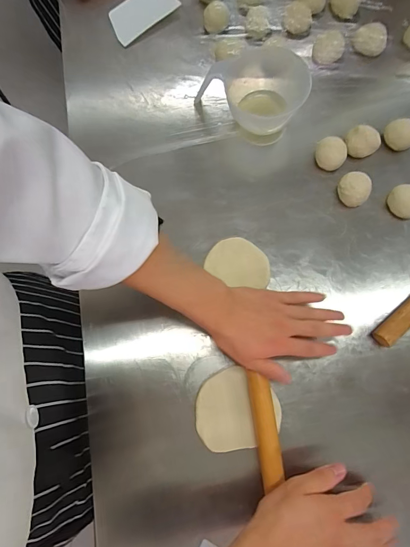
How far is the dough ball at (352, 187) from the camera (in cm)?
49.3
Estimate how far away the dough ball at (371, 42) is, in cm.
55.4
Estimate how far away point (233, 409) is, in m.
0.432
